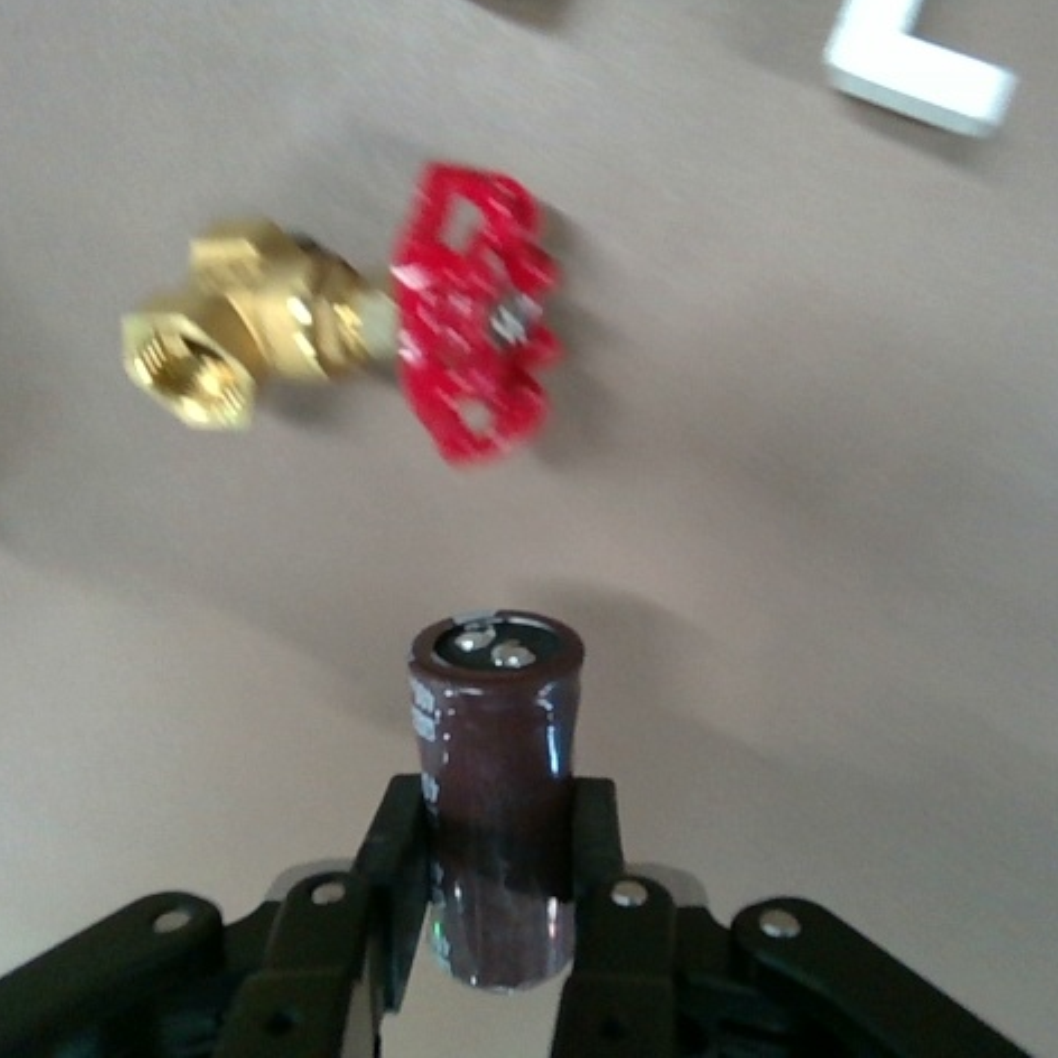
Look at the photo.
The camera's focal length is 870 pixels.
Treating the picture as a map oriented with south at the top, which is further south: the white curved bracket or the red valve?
The white curved bracket
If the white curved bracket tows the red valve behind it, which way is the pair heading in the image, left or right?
Right
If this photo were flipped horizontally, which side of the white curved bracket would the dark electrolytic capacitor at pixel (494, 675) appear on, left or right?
Right
